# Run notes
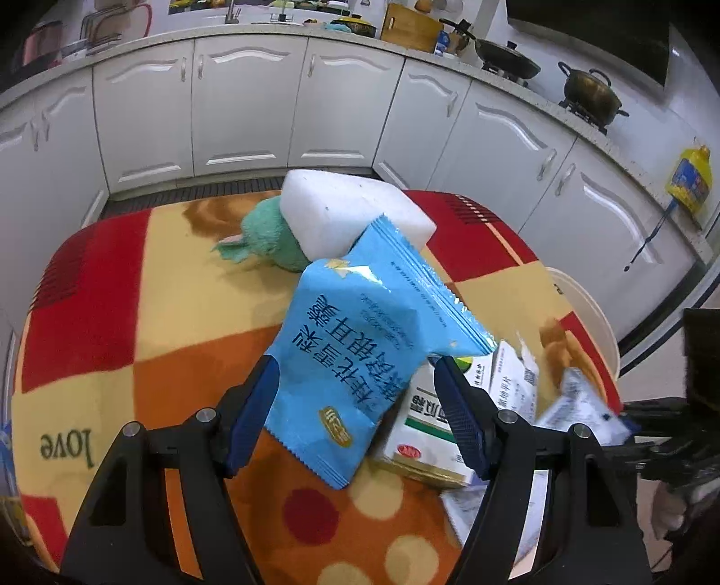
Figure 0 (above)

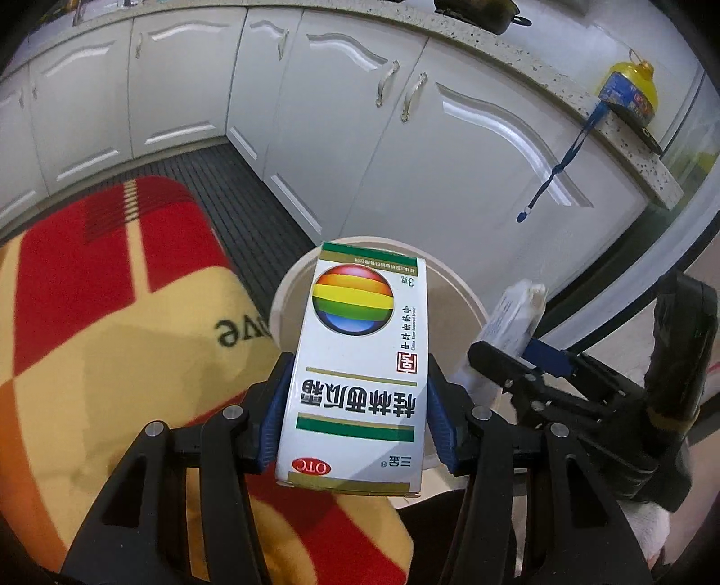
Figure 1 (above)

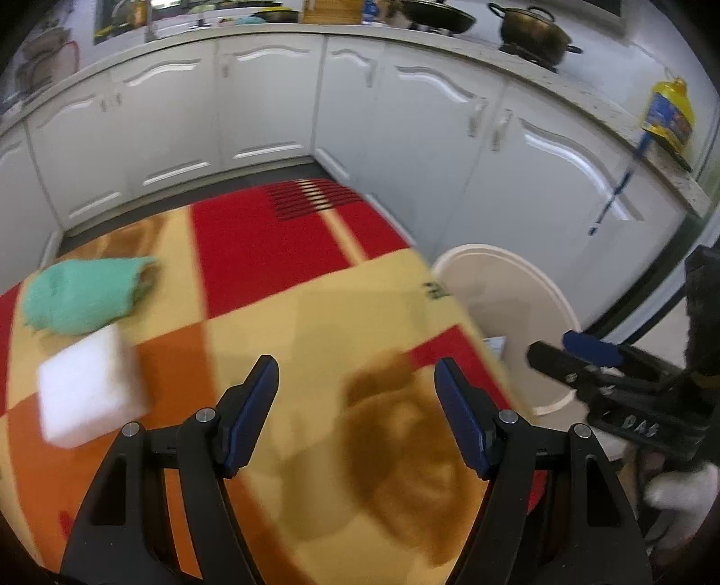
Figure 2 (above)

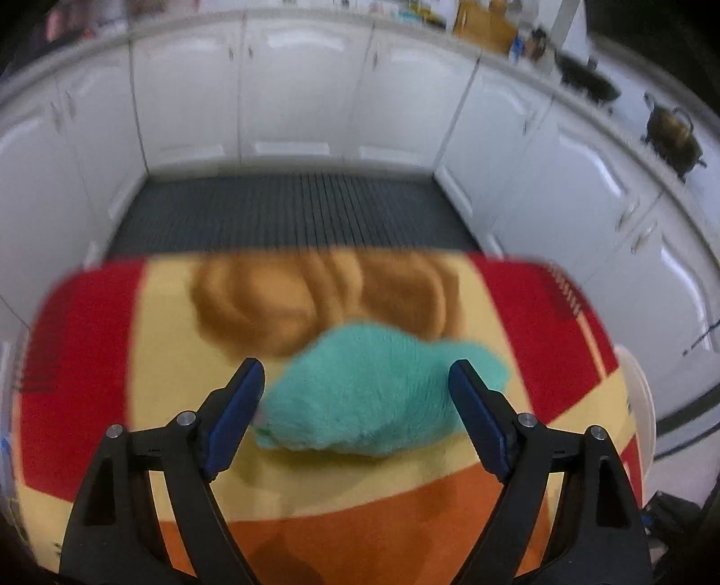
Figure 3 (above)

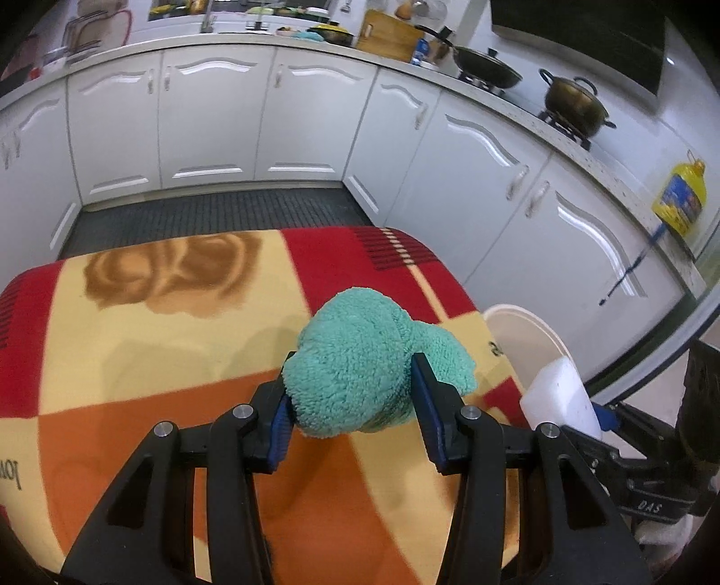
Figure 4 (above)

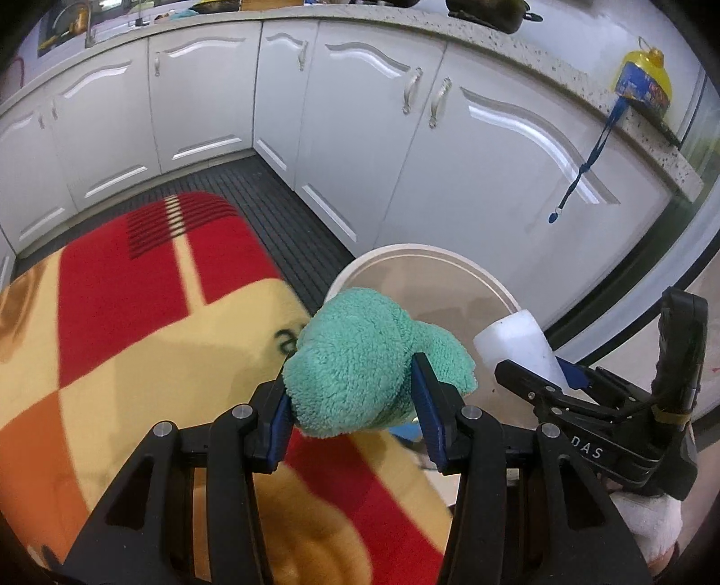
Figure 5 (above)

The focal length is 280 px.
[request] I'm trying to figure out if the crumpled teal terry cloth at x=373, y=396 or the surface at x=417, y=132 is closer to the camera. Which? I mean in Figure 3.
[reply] the crumpled teal terry cloth at x=373, y=396
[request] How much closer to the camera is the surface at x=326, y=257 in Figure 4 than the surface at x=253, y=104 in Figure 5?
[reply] 69.5 centimetres
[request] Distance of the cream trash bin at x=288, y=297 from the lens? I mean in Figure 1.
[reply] 26.1 centimetres
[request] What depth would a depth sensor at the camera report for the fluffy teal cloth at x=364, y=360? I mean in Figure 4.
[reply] 8.9 centimetres
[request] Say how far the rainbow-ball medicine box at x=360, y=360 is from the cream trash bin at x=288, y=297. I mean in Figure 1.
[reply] 17.6 centimetres
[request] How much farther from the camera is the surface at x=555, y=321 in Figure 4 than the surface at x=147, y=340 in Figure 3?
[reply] 40.9 centimetres
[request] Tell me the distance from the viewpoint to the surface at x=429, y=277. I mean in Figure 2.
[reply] 23.3 centimetres
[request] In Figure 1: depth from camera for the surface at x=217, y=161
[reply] 101.4 centimetres
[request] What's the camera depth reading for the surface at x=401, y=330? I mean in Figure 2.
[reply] 19.5 centimetres
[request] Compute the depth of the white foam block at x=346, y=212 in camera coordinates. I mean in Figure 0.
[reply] 13.9 centimetres
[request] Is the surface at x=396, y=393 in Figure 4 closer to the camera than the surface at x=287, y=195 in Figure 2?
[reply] yes
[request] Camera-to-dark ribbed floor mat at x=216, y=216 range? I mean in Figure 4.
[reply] 103.0 centimetres
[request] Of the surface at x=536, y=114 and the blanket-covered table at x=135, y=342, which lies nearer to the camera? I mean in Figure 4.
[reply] the blanket-covered table at x=135, y=342
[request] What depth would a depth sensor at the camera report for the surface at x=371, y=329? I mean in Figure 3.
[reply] 12.0 centimetres
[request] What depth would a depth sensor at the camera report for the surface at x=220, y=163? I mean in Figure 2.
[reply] 107.5 centimetres
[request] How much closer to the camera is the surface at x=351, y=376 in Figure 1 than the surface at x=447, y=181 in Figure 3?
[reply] 106.8 centimetres
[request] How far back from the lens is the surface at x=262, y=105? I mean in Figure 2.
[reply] 95.5 centimetres
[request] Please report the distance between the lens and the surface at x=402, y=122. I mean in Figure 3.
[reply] 101.6 centimetres
